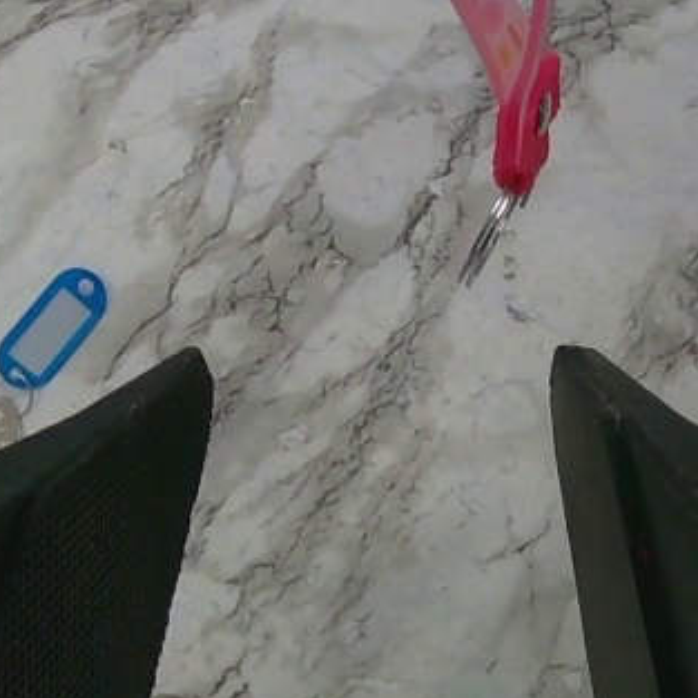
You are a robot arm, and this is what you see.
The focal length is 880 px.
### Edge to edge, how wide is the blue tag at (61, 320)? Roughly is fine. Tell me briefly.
About 0.02 m, judging by the image.

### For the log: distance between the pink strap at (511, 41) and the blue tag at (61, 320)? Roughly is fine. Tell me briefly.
About 0.24 m.

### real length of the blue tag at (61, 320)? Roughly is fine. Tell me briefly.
I'd guess 0.05 m.

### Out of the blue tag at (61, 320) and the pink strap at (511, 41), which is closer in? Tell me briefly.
Pretty sure it's the pink strap.

